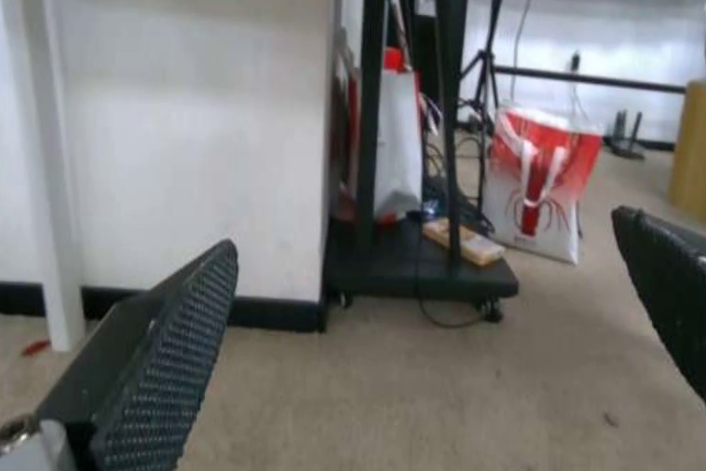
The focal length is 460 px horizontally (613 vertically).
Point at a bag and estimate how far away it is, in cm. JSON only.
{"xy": [543, 158], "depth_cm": 126.5}
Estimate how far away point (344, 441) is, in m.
0.668
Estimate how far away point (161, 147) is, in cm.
79.4
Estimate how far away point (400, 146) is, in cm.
105.4
